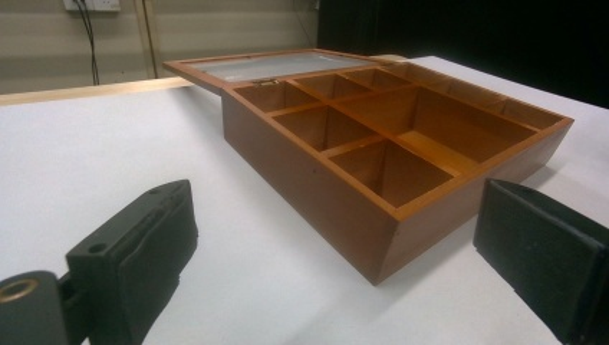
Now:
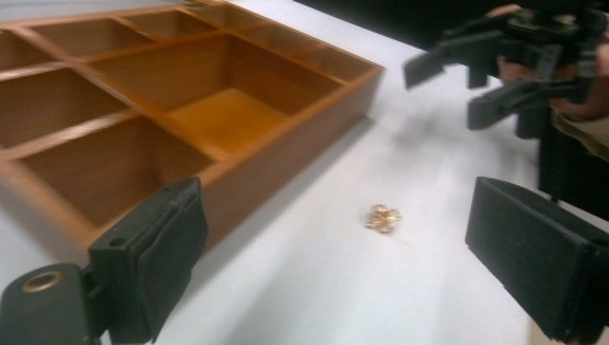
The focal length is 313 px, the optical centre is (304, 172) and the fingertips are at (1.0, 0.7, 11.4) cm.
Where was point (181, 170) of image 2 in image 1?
[407, 183]
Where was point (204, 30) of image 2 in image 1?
[402, 83]
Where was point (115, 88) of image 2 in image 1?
[361, 120]
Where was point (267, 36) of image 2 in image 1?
[447, 90]
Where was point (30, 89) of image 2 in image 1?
[306, 119]
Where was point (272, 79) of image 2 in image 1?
[457, 124]
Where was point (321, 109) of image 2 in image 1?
[523, 149]
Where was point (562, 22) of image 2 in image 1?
out of view
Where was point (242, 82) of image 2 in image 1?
[424, 126]
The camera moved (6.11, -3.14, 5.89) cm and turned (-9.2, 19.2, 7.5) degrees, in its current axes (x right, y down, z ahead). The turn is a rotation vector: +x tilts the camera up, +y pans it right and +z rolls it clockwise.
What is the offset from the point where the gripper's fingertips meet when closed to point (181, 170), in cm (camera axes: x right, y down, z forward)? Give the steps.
In image 1: (407, 183)
Lens distortion: small
Without the rotation = (407, 183) rotated by (9.2, -19.2, -7.5) degrees = (296, 127)
Disparity in x = 296 - 181 = 115 px
Pixels from centre = 296 - 304 = -8 px
Depth = (focal length * move right - pixels from centre * move ahead) / disparity = (313 * 6.11 - (-8) * 5.89) / 115 = (1912.43 - (-47.12)) / 115 = 1959.55 / 115 = 17.0 cm
Right of the camera = (x - centre x) * depth / focal length = (181 - 304) * 17.0 / 313 = -6.7 cm
Down from the camera = (y - centre y) * depth / focal length = (170 - 172) * 17.0 / 313 = -0.1 cm
Offset = (right, down, depth) - fingertips = (-6.7, -0.1, 17.0) - (1.0, 0.7, 11.4) = (-7.7, -0.8, 5.6) cm
If I closed now, would that point be between the fingertips? no
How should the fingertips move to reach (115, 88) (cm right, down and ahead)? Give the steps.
In image 1: (361, 120)
Lens distortion: small
Without the rotation = (361, 120) rotated by (9.2, -19.2, -7.5) degrees = (244, 66)
Disparity in x = 244 - 115 = 129 px
Pixels from centre = 244 - 304 = -60 px
Depth = (focal length * move right - pixels from centre * move ahead) / disparity = (313 * 6.11 - (-60) * 5.89) / 129 = (1912.43 - (-353.4)) / 129 = 2265.83 / 129 = 17.6 cm
Right of the camera ~ -10.8 cm
Down from the camera ~ -4.8 cm
Offset = (right, down, depth) - fingertips = (-10.8, -4.8, 17.6) - (1.0, 0.7, 11.4) = (-11.8, -5.5, 6.2) cm
If I closed now, would that point be between the fingertips? no
